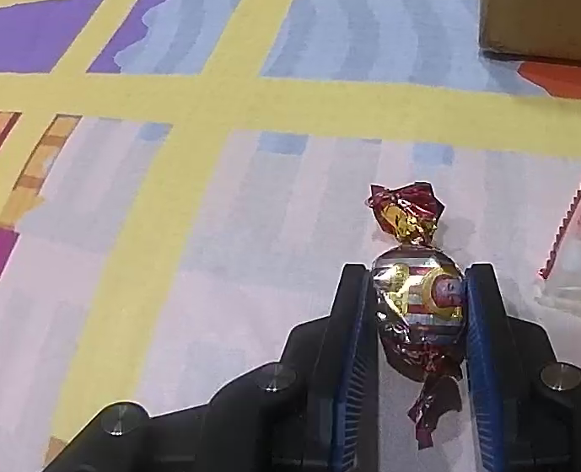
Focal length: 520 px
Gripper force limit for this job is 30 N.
1. distance from camera to the spot at (413, 7)? Answer in mm. Leave out the unit.
187
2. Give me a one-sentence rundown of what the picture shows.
A black gripper has its two fingers on either side of a shiny red and gold wrapped candy on a colorful patterned surface with yellow stripes, with parts of a brown box and a clear-and-red wrapper at the right edge.
3. What's the camera's distance to the spot at (173, 110)? Answer in mm. Leave out the unit.
183
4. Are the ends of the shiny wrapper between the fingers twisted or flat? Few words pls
Twisted at both ends
5. What depth does the camera see the point @ (220, 81) at? Answer in mm. Leave out the unit.
186
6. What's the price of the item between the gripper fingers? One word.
Unknown
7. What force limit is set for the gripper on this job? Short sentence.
The gripper force limit is 30 N.
